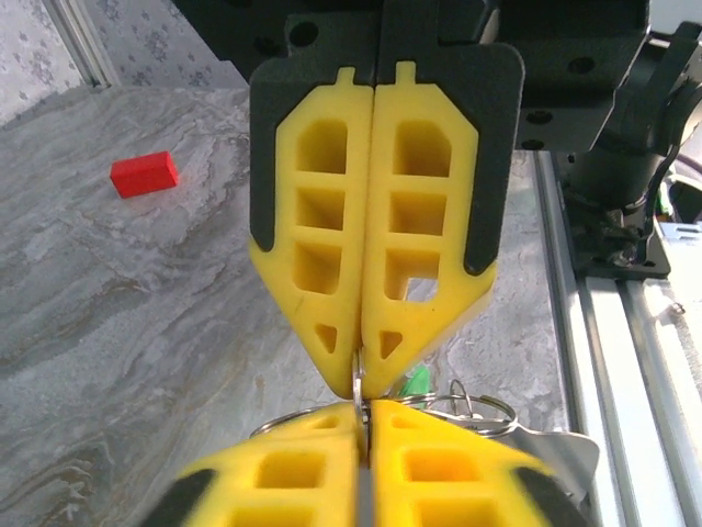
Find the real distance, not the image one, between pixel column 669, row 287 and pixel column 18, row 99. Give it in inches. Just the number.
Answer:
33.8
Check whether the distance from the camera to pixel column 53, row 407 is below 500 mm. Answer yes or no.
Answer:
yes
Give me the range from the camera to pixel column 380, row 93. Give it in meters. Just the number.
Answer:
0.079
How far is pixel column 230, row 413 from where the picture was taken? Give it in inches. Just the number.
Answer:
11.0
